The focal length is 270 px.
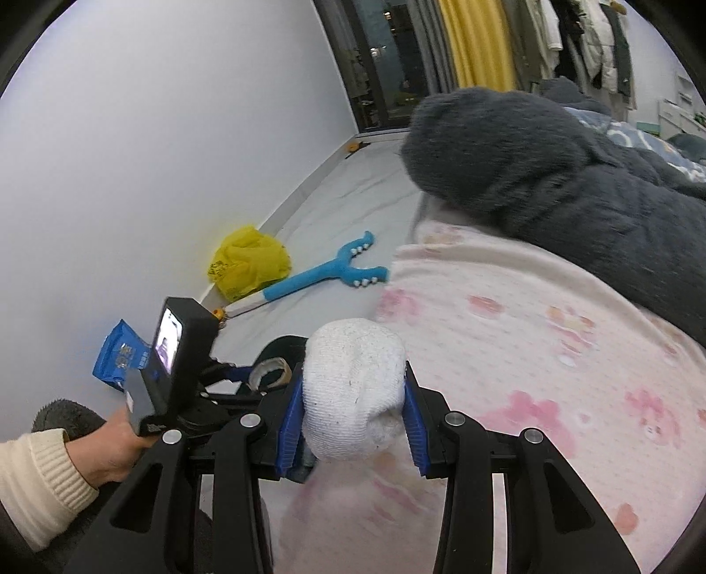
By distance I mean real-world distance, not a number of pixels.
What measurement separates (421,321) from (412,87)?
2.30 m

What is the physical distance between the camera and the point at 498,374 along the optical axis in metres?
0.16

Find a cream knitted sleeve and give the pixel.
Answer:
(40, 481)

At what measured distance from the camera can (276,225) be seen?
1325mm

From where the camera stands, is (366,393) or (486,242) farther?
(486,242)

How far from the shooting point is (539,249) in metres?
0.21

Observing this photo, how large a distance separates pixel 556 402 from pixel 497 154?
21.0cm

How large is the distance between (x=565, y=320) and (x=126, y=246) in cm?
106.5

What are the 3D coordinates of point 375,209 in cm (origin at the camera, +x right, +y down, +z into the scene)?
(11.1, -41.5, 121.8)

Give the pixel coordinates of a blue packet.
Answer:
[117, 356]

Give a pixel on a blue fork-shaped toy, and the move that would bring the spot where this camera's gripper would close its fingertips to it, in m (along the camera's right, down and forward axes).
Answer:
(327, 270), offset (-0.088, -0.135, 0.822)

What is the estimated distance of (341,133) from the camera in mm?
1808

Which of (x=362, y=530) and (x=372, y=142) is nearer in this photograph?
(x=362, y=530)

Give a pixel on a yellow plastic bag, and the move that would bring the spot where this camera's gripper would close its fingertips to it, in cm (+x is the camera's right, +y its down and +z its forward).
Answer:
(247, 261), offset (-39.0, -17.4, 82.7)

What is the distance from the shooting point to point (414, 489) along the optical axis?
132 millimetres

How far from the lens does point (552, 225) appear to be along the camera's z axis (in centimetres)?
19.8

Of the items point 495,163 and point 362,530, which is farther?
point 495,163

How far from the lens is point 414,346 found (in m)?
0.21

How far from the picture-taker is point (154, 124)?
632 mm

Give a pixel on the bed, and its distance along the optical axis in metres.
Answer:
(552, 353), 0.159 metres

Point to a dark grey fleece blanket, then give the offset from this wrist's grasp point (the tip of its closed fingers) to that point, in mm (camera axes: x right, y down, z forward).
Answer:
(552,168), offset (186, -158, 51)

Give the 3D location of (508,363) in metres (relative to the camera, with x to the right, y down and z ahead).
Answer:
(0.111, 0.046, 0.166)

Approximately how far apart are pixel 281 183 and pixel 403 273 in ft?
4.20
